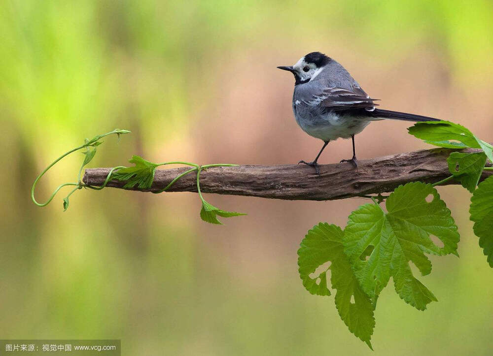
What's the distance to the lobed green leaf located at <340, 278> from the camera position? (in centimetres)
66.4 centimetres

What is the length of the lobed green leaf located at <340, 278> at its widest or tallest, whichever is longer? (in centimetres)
13.2 centimetres

